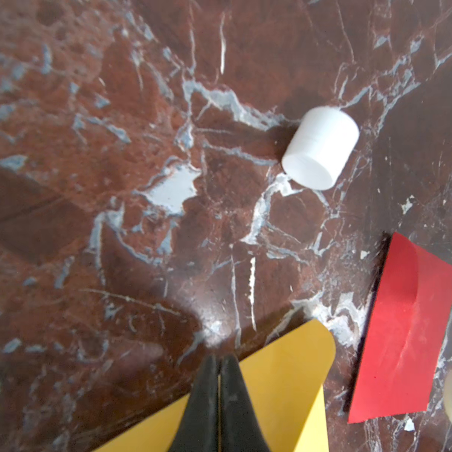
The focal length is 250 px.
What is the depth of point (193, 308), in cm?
10.0
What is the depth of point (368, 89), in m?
0.138
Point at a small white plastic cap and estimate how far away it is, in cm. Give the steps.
Position in the image: (320, 149)
Endpoints: (294, 134), (347, 161)
Apparent span = sqrt((347 - 294)^2 + (161 - 134)^2) = 59 px
True span: about 2.3 cm
Distance = focal length * true span / apparent span = 250 * 2.3 / 59 = 9.7 cm
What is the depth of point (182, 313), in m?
0.098
